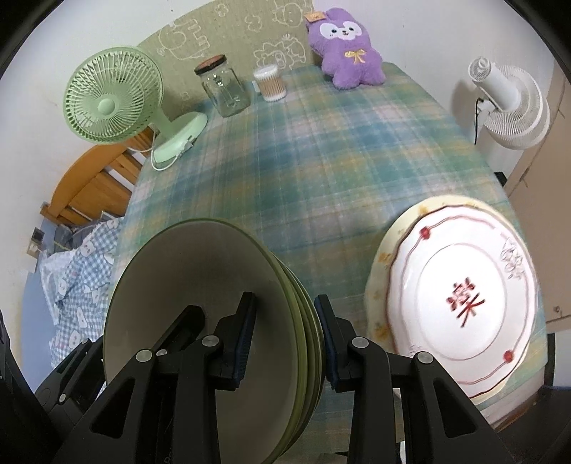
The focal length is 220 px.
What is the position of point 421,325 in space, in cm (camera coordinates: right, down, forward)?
(12.0, 7.1, 15.6)

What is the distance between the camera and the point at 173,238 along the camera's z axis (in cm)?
10.6

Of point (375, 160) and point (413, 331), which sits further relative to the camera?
point (375, 160)

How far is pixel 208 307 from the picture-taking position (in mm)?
128

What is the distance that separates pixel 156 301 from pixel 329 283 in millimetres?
167

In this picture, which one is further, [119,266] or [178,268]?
[119,266]

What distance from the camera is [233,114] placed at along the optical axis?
0.417 m

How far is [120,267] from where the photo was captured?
0.338 metres

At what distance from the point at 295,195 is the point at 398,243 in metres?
0.151

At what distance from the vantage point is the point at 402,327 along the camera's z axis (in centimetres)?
14.4

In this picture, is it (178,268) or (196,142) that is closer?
(178,268)

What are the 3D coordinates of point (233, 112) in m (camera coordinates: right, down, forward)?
(-0.112, -0.290, 0.412)

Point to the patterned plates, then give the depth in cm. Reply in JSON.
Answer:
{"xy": [459, 296], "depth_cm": 15.3}

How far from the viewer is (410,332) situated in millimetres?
144

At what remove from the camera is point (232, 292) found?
11.9cm

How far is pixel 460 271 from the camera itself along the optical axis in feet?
0.527

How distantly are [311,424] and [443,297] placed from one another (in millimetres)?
180

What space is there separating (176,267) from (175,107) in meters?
0.608
